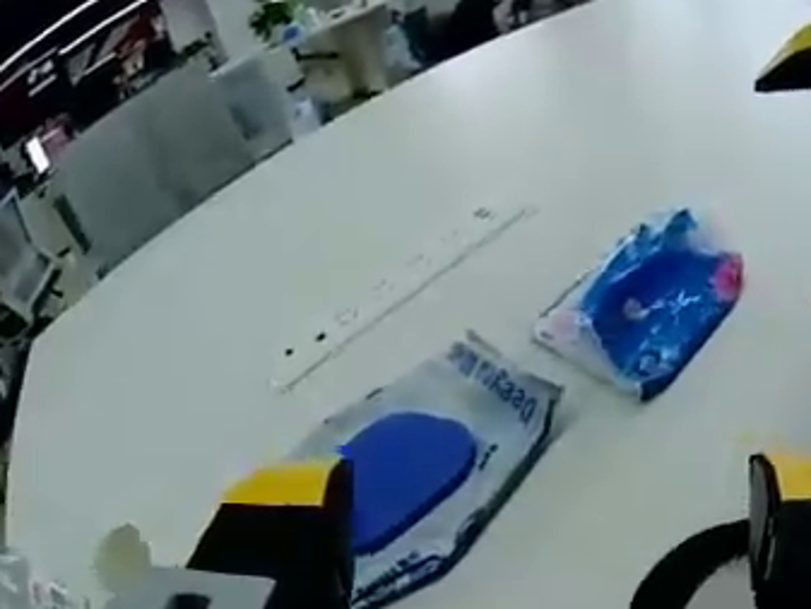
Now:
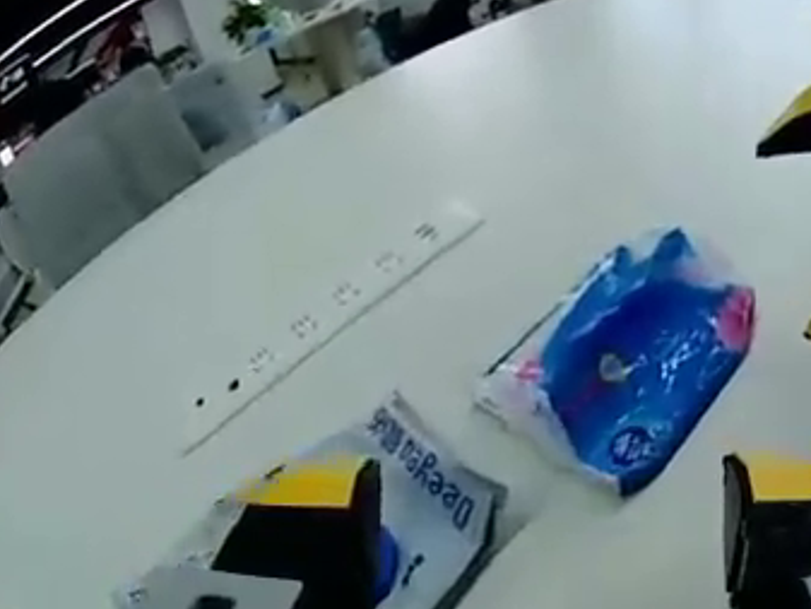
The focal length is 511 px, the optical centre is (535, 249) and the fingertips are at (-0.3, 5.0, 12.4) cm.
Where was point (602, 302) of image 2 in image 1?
[628, 262]
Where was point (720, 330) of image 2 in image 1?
[716, 286]
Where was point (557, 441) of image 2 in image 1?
[599, 358]
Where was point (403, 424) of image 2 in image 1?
[477, 352]
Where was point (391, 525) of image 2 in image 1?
[469, 425]
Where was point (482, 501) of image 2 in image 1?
[543, 400]
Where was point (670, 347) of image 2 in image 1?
[678, 297]
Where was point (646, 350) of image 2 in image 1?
[660, 298]
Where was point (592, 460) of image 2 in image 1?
[624, 371]
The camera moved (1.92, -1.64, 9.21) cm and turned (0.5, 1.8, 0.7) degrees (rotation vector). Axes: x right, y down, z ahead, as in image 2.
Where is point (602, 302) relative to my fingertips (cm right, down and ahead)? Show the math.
In image 1: (628, 262)
Lens distortion: small
With the camera's turn undone = (628, 262) rotated by (-0.5, -1.8, -0.7) degrees = (612, 265)
Parallax in y = 265 - 302 = -37 px
Pixels from centre = 265 - 249 = 16 px
Depth = (focal length * move down - pixels from centre * move ahead) / parallax = (511 * (-1.64) - 16 * 9.21) / (-37) = (-838.04 - 147.36) / (-37) = -985.4 / (-37) = 26.6 cm
Right of the camera = (x - centre x) * depth / focal length = (602 - 535) * 26.6 / 511 = 3.5 cm
Down from the camera = (y - centre y) * depth / focal length = (302 - 249) * 26.6 / 511 = 2.8 cm
From the fingertips = (right, down, depth) - fingertips = (3.5, 2.8, 26.6) - (-0.3, 5.0, 12.4) = (3.8, -2.2, 14.2) cm
Between the fingers? no
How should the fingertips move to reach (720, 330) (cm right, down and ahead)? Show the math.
In image 1: (716, 286)
Lens distortion: too large to triangulate
Depth by eye ~ 25.5 cm
Right of the camera ~ 9.8 cm
Down from the camera ~ 4.3 cm
From the fingertips = (right, down, depth) - fingertips = (9.8, 4.3, 25.5) - (-0.3, 5.0, 12.4) = (10.1, -0.7, 13.1) cm
Between the fingers? no
